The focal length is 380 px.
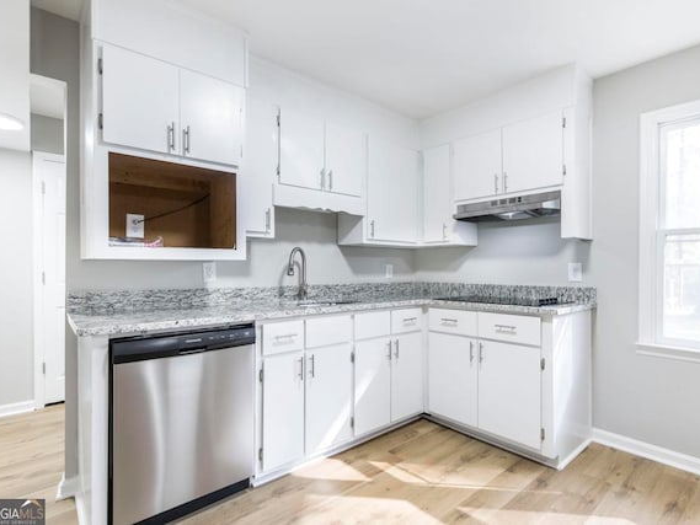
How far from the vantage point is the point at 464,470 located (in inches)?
90.6

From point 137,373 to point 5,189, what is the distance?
2911mm

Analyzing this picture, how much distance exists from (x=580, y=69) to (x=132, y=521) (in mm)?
3612

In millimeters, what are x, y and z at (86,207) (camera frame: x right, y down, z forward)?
(-1328, -279, 1957)

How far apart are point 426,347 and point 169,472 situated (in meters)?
1.94

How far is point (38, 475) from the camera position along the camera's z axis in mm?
2376

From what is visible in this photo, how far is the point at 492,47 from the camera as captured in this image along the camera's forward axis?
2.33 metres

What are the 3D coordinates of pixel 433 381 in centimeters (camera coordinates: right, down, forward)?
(66, 94, 298)

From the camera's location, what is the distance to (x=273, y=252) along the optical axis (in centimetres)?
284

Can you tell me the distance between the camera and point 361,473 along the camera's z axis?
228cm

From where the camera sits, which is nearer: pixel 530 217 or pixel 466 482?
pixel 466 482

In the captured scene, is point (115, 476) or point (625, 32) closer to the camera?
point (115, 476)

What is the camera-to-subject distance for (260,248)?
277 centimetres

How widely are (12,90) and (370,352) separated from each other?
280 cm

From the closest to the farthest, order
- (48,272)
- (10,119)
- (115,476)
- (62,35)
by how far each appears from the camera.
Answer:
(115,476) < (62,35) < (10,119) < (48,272)

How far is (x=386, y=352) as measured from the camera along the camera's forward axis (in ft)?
9.09

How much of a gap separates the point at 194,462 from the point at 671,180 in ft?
10.8

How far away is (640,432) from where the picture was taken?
2467 mm

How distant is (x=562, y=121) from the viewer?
8.33ft

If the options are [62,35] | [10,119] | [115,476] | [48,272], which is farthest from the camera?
[48,272]

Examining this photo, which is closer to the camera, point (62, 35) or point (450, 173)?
point (62, 35)

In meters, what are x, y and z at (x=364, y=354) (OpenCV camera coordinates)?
(0.11, 0.64, 2.63)

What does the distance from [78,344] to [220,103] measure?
5.14 feet
